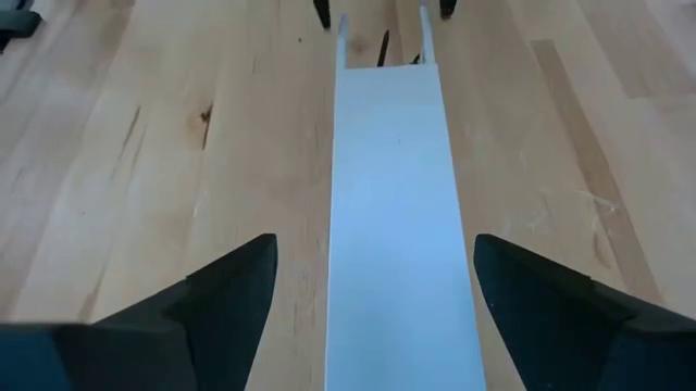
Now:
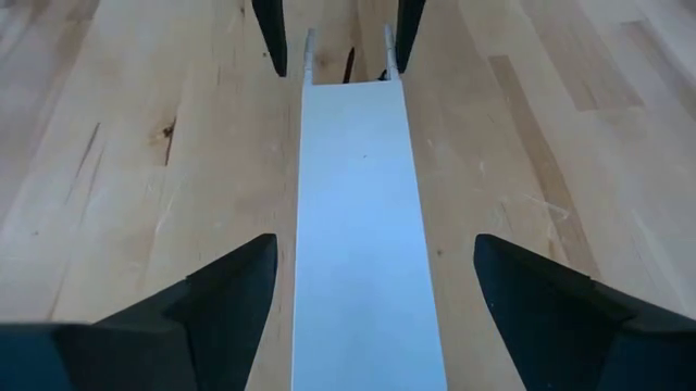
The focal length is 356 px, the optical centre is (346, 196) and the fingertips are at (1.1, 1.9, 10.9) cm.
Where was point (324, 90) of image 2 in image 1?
[358, 74]
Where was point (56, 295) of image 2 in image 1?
[100, 274]
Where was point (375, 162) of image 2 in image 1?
[409, 151]
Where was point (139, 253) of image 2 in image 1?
[177, 235]
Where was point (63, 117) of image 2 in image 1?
[107, 102]
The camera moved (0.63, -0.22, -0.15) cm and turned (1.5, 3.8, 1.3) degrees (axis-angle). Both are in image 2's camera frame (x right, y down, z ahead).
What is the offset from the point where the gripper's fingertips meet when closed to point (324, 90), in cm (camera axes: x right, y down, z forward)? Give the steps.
Same point in image 1: (358, 74)
Lens distortion: small
With the camera's turn undone = (358, 74) rotated by (-1.5, -3.8, -1.3) degrees = (332, 84)
Parallax in x = 332 − 324 = 8 px, too small to triangulate
Depth by eye ≈ 17.3 cm
Right of the camera = (x − centre x) × depth ÷ focal length = (324 − 346) × 17.3 ÷ 356 = -1.1 cm
Down from the camera = (y − centre y) × depth ÷ focal length = (90 − 196) × 17.3 ÷ 356 = -5.2 cm
From the fingertips = (right, down, depth) − fingertips = (-1.1, -5.2, 17.3) − (1.1, 1.9, 10.9) = (-2.2, -7.1, 6.4) cm
Is that point where the fingertips would close? no
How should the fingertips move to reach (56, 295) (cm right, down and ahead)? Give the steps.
Same point in image 1: (100, 274)
Lens distortion: small
With the camera's turn undone = (100, 274) rotated by (-1.5, -3.8, -1.3) degrees = (64, 294)
Parallax in x = 64 − 56 = 8 px, too small to triangulate
Depth by eye ≈ 18.1 cm
Right of the camera ≈ -15.0 cm
Down from the camera ≈ 5.1 cm
From the fingertips = (right, down, depth) − fingertips = (-15.0, 5.1, 18.1) − (1.1, 1.9, 10.9) = (-16.1, 3.2, 7.2) cm
Is that point where the fingertips would close? no
